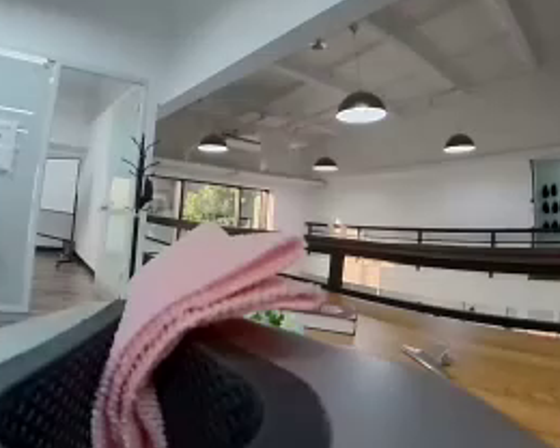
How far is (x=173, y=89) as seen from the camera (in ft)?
8.823

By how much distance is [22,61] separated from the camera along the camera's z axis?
1.940m

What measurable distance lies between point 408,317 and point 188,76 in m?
2.344

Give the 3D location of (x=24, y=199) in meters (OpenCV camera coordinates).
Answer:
(-2.051, -0.113, 2.137)

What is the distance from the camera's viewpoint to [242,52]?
196.9 cm

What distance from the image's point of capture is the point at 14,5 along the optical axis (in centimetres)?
175.4

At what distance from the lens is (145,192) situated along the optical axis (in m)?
2.652

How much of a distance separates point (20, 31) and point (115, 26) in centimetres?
93.8

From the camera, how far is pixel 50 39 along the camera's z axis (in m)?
2.051

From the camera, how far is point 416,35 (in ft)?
14.071

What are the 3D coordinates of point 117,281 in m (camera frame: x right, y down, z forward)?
(-1.466, 0.599, 2.858)

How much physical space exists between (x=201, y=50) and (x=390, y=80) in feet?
13.137

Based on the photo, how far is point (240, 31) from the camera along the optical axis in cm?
198.5

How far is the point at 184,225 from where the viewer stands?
8.681ft

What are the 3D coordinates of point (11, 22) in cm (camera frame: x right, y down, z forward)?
(-219.2, -170.2, 177.4)
